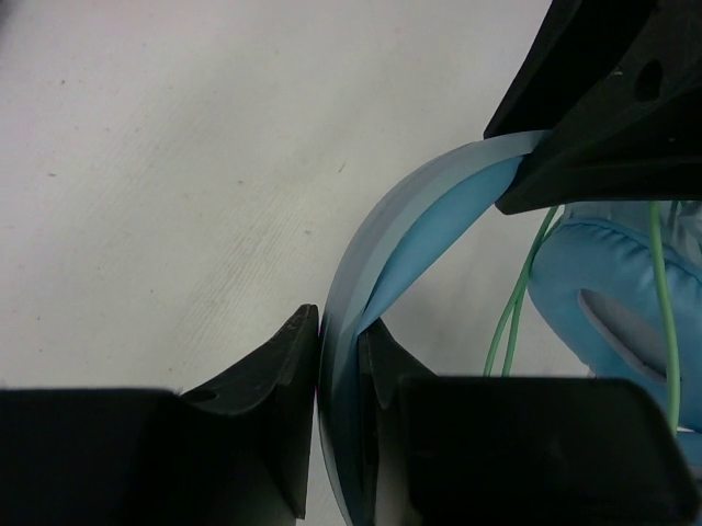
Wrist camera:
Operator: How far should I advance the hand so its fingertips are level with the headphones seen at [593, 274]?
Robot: 2.7 centimeters
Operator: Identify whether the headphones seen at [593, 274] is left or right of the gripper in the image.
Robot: right
